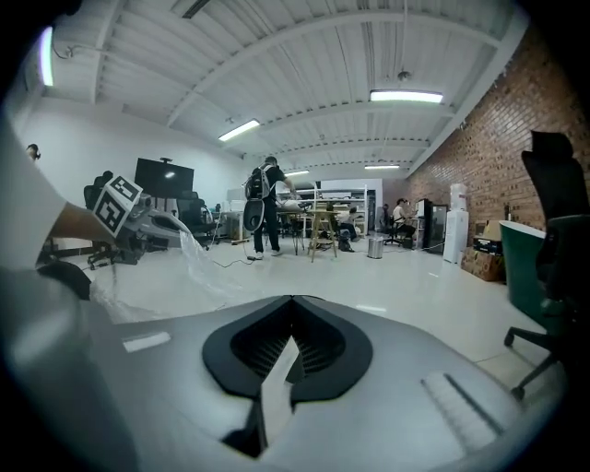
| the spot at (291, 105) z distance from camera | 2.26 meters |
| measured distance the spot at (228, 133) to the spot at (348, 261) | 3.54 meters |
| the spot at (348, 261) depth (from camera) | 1.93 meters |
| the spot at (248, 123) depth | 2.31 meters |
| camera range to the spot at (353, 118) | 2.49 meters |
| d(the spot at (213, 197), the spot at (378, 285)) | 4.17 meters |
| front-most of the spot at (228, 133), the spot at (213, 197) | the spot at (228, 133) |
